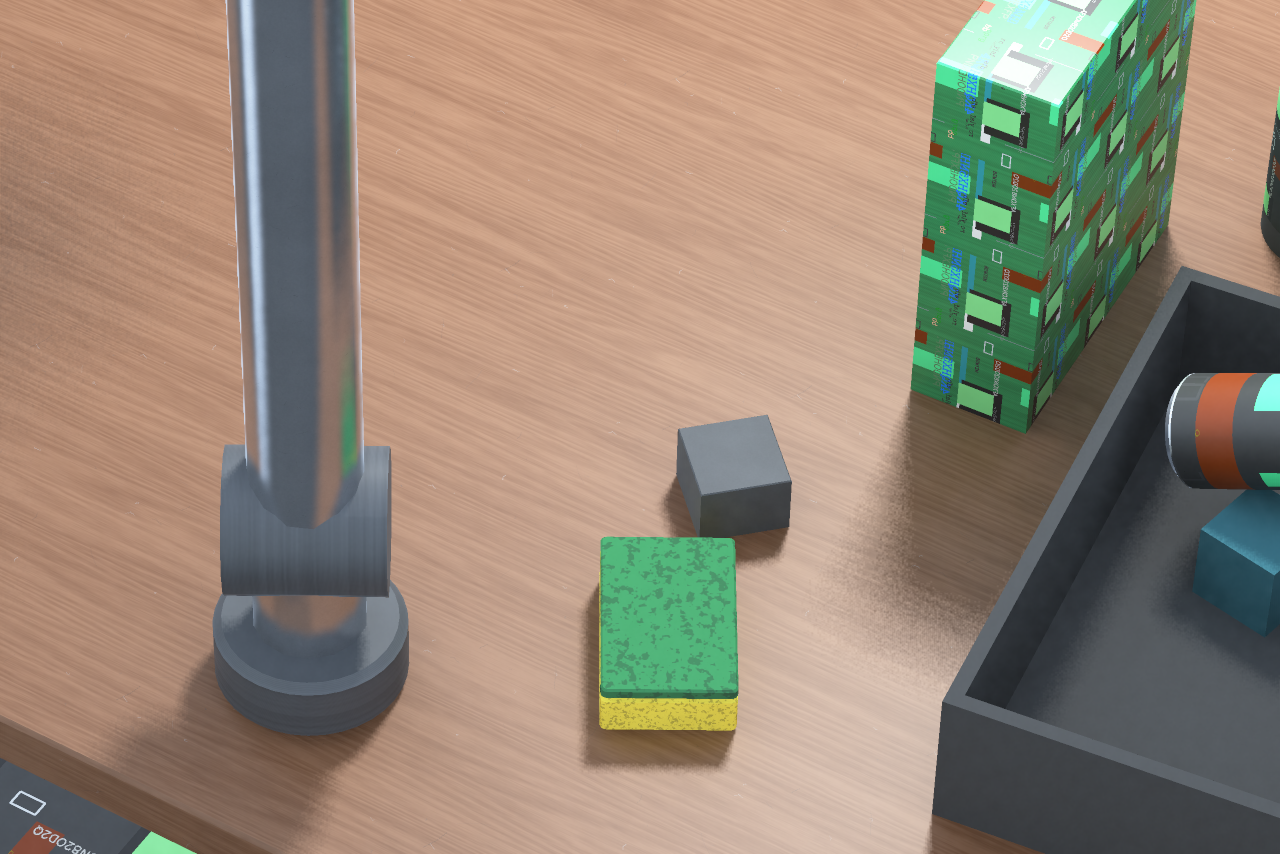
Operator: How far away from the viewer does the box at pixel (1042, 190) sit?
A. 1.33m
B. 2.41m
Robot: B
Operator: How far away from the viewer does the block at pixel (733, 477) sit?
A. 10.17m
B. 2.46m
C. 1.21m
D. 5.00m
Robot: B
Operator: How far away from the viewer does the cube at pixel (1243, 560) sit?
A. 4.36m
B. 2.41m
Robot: B
